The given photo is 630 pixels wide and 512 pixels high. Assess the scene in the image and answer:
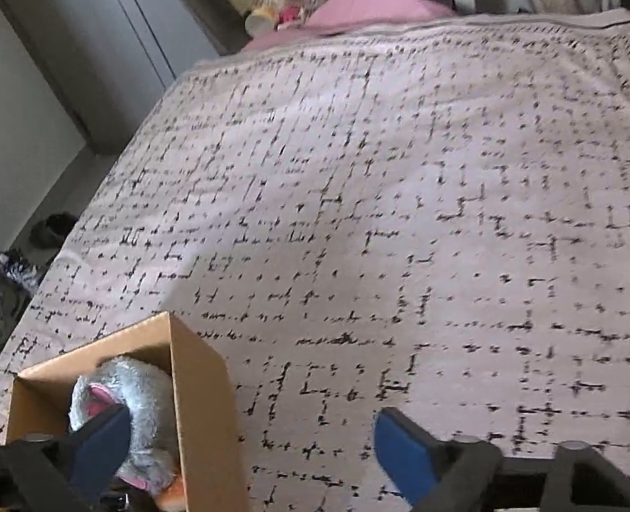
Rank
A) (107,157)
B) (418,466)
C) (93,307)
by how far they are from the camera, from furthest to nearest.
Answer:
(107,157) > (93,307) > (418,466)

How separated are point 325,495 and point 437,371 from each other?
0.113 metres

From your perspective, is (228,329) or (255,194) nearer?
(228,329)

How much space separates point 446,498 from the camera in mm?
71

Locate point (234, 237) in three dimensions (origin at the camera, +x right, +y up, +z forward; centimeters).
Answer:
(-8.0, 1.8, 49.4)

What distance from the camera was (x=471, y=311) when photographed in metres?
0.357

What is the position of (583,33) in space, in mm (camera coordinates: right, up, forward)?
(380, 311, 575)

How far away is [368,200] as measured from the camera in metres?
0.465

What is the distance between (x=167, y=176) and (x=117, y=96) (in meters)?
1.141

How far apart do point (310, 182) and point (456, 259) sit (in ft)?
0.638

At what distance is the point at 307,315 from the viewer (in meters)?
0.405

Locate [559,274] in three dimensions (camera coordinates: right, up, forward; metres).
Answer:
(0.189, -0.011, 0.355)

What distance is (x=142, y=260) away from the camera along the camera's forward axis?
52.2 cm

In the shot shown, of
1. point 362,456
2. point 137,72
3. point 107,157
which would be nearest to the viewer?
point 362,456

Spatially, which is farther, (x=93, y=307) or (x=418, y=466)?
(x=93, y=307)

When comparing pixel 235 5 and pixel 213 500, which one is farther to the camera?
pixel 235 5

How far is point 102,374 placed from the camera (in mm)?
325

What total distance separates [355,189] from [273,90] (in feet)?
0.890

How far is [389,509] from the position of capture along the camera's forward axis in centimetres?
27.8

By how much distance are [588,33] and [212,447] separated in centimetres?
68.4

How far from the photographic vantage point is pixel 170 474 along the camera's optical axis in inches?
11.71

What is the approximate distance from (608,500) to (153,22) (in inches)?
60.58

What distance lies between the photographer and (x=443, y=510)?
0.068m
